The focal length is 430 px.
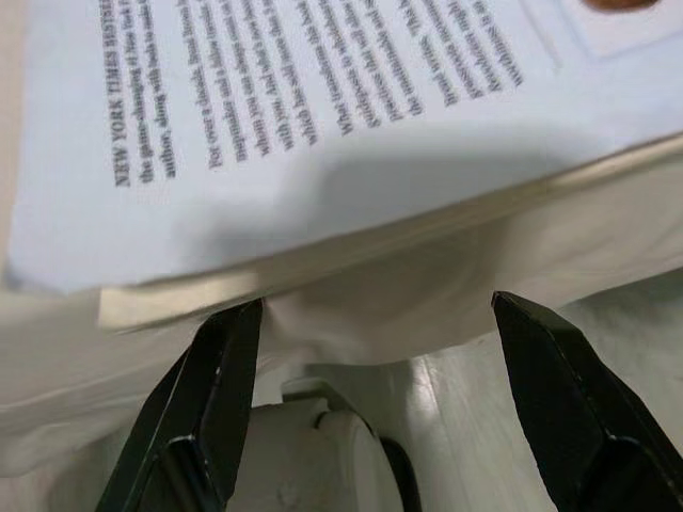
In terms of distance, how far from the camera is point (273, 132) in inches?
2.93

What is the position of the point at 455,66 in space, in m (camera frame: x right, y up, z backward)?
(0.020, 0.033, -0.076)

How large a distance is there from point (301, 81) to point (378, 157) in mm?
19

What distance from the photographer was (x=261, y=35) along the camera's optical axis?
0.078 metres

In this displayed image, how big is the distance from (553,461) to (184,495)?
6.7 cm

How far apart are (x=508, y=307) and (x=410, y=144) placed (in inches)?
1.98

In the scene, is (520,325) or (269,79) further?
(520,325)

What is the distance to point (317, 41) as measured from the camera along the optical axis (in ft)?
0.254

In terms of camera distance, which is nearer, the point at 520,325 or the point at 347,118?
the point at 347,118

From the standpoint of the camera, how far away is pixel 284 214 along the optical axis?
0.074m

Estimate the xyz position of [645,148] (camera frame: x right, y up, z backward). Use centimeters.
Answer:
(5.2, 1.8, -7.3)

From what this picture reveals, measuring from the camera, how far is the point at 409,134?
2.92 inches

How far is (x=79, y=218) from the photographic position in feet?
0.241

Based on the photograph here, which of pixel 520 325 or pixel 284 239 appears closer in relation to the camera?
pixel 284 239

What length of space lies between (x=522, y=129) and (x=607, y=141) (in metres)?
0.015

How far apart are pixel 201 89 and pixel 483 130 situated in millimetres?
50

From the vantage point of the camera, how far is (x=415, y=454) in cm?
46.9

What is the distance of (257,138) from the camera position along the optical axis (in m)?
0.074

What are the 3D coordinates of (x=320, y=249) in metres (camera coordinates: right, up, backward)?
(-0.003, 0.001, -0.075)

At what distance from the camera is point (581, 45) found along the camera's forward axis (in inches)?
3.02

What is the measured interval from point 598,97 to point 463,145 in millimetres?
25
